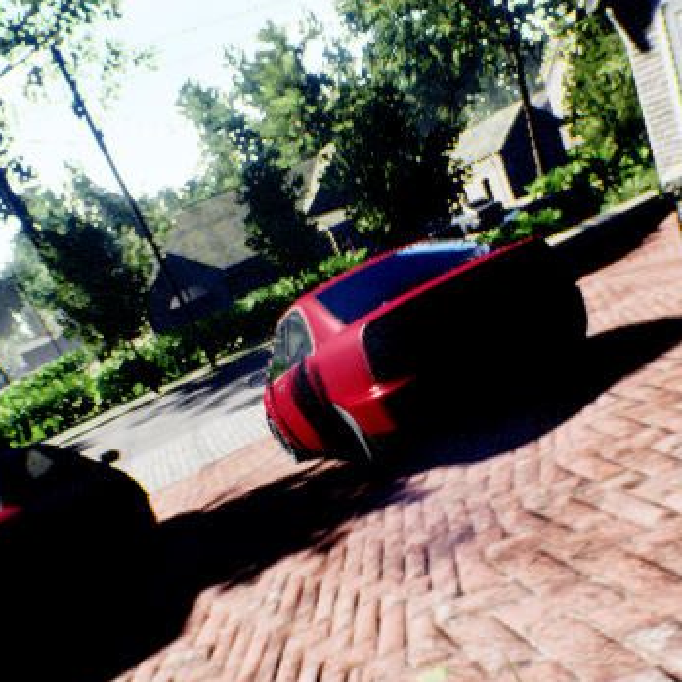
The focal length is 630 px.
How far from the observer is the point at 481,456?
13.3 feet

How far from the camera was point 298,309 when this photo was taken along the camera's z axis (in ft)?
17.9

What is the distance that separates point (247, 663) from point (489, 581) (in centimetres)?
132

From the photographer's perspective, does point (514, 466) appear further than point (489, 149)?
No

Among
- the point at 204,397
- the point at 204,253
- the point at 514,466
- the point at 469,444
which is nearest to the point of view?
the point at 514,466

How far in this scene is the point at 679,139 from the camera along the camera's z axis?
10.7m

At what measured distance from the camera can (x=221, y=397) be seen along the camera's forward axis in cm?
1895

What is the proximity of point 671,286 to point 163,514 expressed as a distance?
7186 mm

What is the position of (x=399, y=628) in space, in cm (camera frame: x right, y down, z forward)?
(25, 122, 250)

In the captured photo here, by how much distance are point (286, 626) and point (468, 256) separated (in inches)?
118

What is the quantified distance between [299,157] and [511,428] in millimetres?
78755

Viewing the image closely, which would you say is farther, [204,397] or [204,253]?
[204,253]

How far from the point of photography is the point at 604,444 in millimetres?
3201

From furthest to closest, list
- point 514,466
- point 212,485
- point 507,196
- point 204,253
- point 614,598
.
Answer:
point 507,196
point 204,253
point 212,485
point 514,466
point 614,598

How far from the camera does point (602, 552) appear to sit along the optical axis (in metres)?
2.37

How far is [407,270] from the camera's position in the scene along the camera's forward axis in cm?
487

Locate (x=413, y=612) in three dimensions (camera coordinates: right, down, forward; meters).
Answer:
(0.31, 1.18, 2.57)

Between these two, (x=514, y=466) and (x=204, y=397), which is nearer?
(x=514, y=466)

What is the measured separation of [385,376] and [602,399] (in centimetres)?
137

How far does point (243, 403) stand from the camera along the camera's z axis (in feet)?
55.1

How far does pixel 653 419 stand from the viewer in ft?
10.6

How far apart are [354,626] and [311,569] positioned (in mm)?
991

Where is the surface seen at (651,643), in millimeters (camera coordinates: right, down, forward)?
(1000, 973, 1839)
